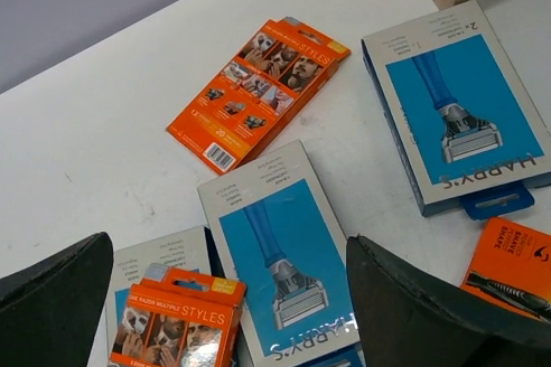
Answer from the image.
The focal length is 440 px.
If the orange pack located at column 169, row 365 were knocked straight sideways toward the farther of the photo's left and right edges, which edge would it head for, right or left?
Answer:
right
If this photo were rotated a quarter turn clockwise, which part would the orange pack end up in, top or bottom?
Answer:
top
